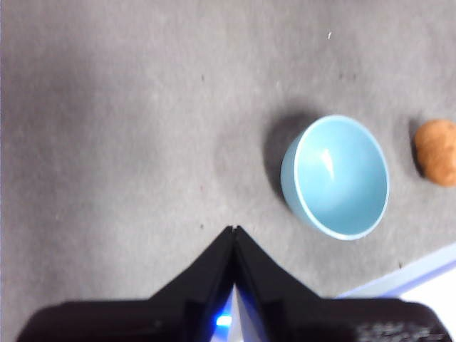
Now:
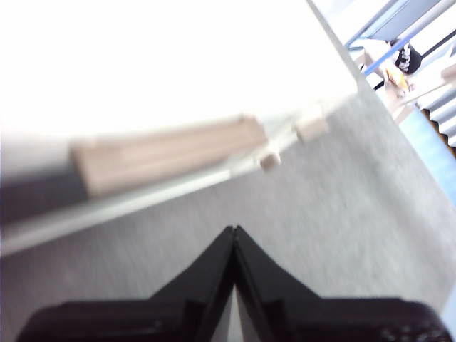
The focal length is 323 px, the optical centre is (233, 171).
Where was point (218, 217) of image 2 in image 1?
[343, 16]
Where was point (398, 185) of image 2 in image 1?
out of view
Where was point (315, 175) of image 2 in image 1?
[443, 34]
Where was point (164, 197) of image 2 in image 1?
out of view
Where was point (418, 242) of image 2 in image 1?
out of view
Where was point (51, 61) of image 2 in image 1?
out of view
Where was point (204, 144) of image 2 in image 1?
out of view
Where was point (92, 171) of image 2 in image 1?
out of view
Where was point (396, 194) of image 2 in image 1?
out of view
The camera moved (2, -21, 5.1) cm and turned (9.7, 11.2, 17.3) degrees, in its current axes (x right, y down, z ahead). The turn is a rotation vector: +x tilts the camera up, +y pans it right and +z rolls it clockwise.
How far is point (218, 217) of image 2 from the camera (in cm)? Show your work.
In image 1: (343, 16)
Lens distortion: small
Corrected for the turn = (343, 16) rotated by (-9.7, -11.2, -17.3) degrees = (234, 68)
Shift in y = 68 - 217 = -149 px
Pixels from centre = 68 - 171 = -103 px
Depth = (focal length · move down - pixels from centre · move ahead) / shift = (323 · (-21) - (-103) · 5.1) / (-149) = (-6783 - (-525.3)) / (-149) = -6257.7 / (-149) = 42.0 cm
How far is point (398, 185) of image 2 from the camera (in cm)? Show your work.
In image 1: out of view, so can't triangulate
Estimated depth ≈ 69.8 cm
